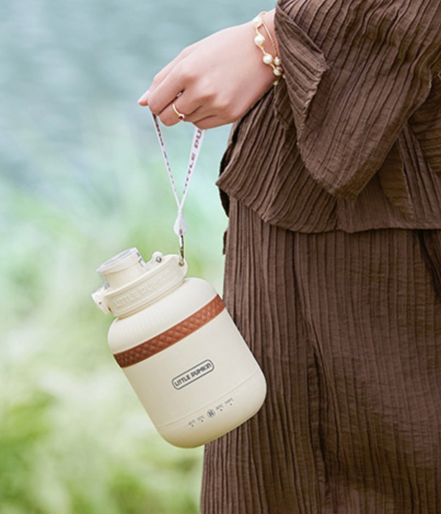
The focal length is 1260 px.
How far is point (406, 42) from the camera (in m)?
0.950
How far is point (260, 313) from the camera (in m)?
1.120
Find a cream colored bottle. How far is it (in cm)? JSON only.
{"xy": [178, 348], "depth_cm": 98.4}
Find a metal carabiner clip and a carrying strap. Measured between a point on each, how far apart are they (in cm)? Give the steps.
Metal carabiner clip: pixel (181, 250), depth ≈ 106.7 cm
Carrying strap: pixel (190, 170), depth ≈ 106.7 cm
Difference in the image plane ≈ 6.8 cm
Depth difference = 106.7 − 106.7 = 0.0 cm
Straight-line distance = √(difference in the image plane² + depth difference²) = √(6.8² + 0.0²) = 6.8 cm
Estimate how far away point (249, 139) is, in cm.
109.0
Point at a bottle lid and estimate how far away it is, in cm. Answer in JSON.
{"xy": [135, 280], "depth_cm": 100.0}
